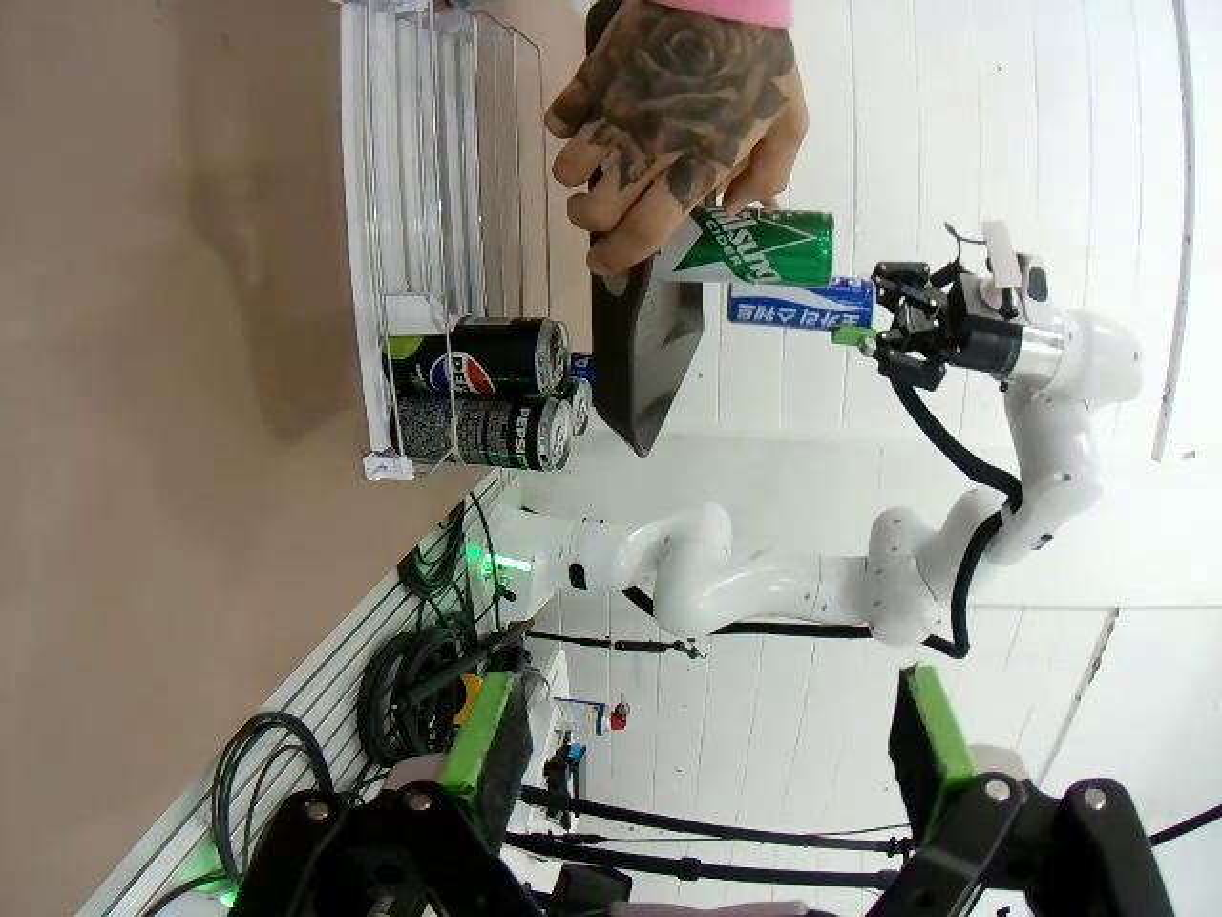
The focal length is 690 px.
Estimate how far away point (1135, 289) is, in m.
1.558
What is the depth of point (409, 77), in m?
0.482
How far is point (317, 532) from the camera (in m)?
0.456
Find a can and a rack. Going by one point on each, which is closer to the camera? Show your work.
Can: pixel (499, 354), depth ≈ 47.3 cm
Rack: pixel (443, 86), depth ≈ 53.9 cm
Compare the depths: 47.3 < 53.9
Answer: can
